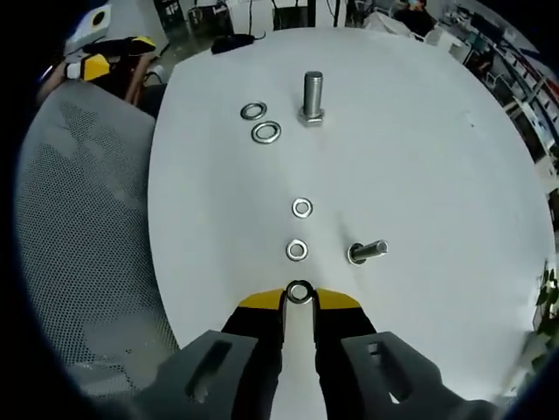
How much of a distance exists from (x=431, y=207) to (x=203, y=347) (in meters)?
0.237

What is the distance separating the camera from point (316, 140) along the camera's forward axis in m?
0.201

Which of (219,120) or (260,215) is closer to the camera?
(260,215)

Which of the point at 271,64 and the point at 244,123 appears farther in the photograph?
the point at 271,64

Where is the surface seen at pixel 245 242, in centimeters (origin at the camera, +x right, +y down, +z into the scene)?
(-4.4, 3.2, 16.8)

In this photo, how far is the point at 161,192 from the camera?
192mm

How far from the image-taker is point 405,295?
5.67 inches

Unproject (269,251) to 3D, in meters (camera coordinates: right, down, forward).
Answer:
(-0.021, 0.039, 0.165)

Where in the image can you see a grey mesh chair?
[78, 244]

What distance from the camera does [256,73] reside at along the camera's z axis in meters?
0.258

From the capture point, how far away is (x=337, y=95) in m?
0.229

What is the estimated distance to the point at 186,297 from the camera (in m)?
0.152

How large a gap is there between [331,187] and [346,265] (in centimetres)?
7.7

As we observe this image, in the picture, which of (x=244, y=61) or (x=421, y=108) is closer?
(x=421, y=108)

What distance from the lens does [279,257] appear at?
0.535 ft

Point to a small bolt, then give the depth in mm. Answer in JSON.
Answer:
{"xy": [368, 251], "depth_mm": 119}

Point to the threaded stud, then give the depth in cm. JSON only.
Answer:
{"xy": [311, 97], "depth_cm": 17.2}

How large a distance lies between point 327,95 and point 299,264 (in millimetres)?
228

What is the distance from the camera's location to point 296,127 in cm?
20.9

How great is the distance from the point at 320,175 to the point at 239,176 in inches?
3.35

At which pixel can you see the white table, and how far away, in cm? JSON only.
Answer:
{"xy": [438, 157], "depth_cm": 19.2}
